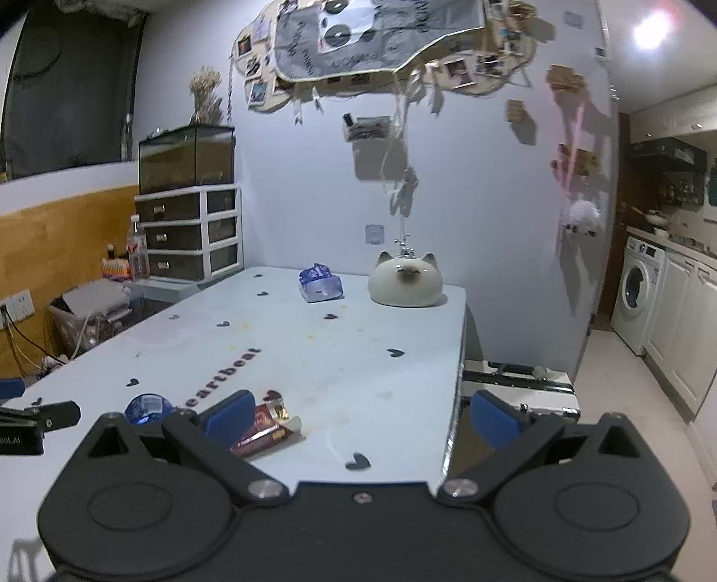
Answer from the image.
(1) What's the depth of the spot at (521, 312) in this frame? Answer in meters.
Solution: 0.886 meters
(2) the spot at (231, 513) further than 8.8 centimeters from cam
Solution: no
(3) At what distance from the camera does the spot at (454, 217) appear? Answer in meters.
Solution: 0.861 meters
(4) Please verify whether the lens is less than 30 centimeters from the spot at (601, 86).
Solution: no
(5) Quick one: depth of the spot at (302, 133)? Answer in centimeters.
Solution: 89.7 centimeters
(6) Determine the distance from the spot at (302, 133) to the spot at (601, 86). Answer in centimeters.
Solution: 89.9 centimeters
